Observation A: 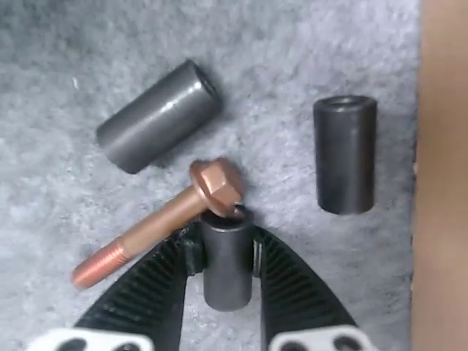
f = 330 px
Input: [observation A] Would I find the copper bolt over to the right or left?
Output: left
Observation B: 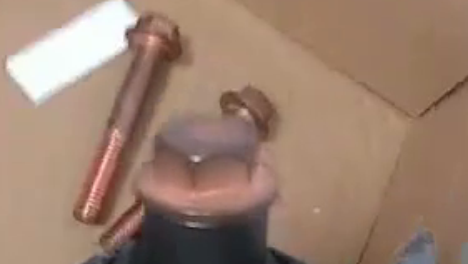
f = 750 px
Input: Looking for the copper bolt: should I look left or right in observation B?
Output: left
